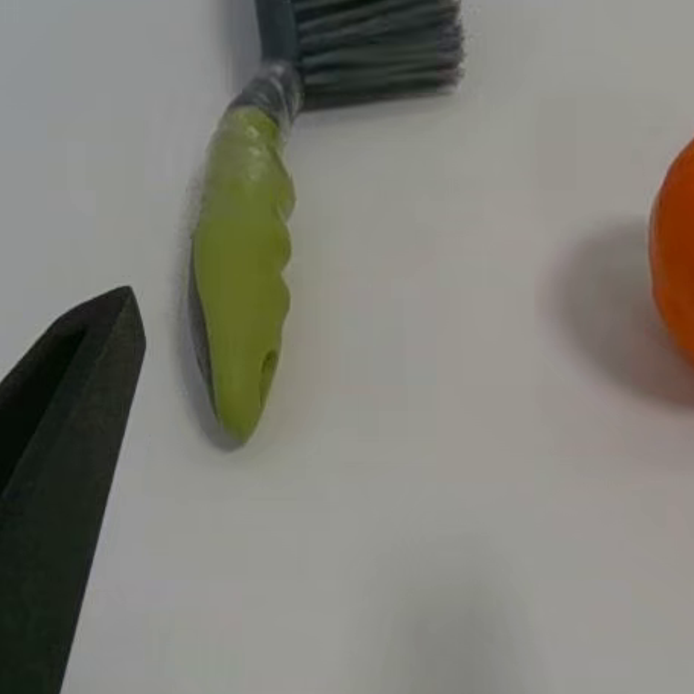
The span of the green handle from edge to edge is 2.5 cm.
